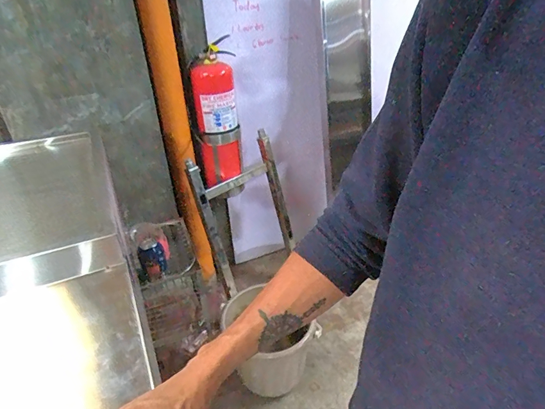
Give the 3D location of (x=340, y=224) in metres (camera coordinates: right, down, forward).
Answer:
(0.072, 0.021, 0.398)

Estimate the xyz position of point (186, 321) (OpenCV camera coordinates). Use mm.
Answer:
(-375, 508, 1632)

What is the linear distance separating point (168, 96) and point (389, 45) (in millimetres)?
1010

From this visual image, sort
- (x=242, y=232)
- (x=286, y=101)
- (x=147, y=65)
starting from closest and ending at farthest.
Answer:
(x=147, y=65) → (x=286, y=101) → (x=242, y=232)

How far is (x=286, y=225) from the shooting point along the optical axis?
177.2cm

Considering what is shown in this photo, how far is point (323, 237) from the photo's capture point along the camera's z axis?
413 mm

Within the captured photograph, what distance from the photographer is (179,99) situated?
135.2 cm

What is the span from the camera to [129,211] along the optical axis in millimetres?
1340

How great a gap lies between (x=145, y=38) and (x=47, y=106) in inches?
14.14

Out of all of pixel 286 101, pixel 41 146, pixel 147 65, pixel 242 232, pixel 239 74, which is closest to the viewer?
pixel 41 146

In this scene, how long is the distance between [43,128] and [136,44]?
0.37 m

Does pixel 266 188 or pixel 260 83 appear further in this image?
pixel 266 188

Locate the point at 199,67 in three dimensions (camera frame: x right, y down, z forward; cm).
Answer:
(-25.1, -46.8, 128.6)

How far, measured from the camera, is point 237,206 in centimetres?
175.8

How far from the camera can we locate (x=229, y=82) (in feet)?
4.55

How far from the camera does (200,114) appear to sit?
141.2 centimetres

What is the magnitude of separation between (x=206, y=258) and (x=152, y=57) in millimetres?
844

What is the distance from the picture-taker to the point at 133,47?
1.16 metres

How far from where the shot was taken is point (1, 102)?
102.1 centimetres

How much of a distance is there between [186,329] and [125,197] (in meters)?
0.60

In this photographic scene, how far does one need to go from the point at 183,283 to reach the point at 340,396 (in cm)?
75.1

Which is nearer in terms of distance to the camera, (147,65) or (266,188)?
(147,65)
